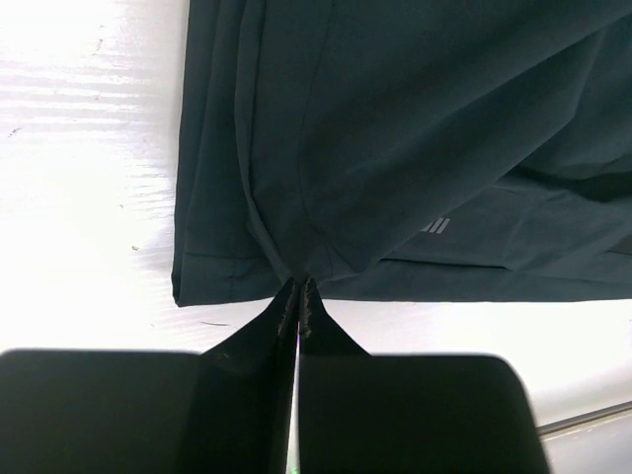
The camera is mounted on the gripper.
[request] From the camera's point of view, is point <505, 230> or point <206, 56> farther away?
[reply] Point <505, 230>.
[request] Tell me the distance between the camera and point <465, 169>.
[reply] 15.6 cm.
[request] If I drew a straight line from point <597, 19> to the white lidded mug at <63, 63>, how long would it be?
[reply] No white lidded mug in view, so I can't say.
